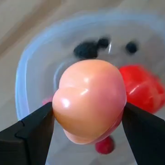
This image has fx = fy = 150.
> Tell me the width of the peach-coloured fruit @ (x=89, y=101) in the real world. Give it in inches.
1.9 in
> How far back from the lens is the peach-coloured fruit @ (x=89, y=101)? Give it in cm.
8.3 cm
